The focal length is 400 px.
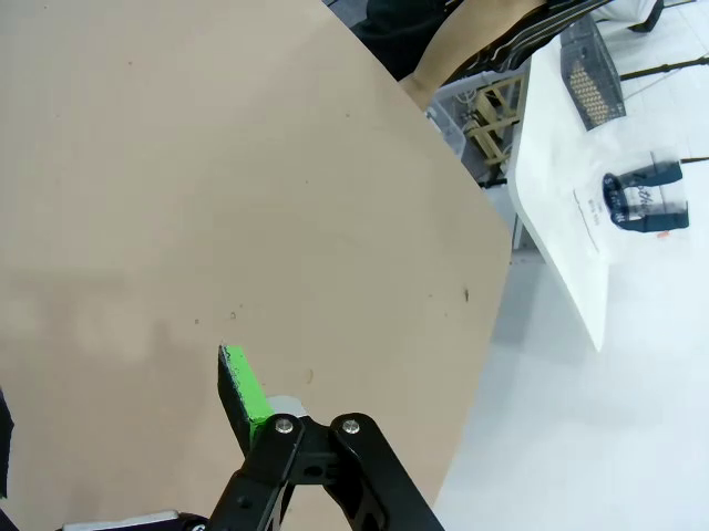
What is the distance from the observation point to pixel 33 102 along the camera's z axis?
0.227 m

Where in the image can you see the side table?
[565, 237]

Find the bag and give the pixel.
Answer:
[643, 201]

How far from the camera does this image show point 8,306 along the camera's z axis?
21.4cm

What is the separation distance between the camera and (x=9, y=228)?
218mm

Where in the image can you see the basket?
[593, 69]
